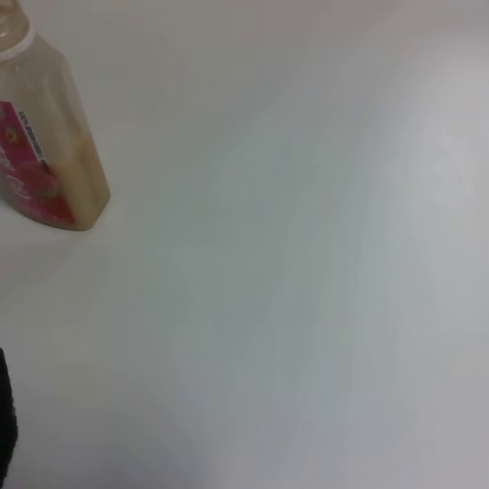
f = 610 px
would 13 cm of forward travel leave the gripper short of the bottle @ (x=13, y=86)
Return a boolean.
true
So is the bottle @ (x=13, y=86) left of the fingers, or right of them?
Looks like left.
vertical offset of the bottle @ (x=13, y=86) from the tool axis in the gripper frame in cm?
3.0 cm up relative to the gripper axis.
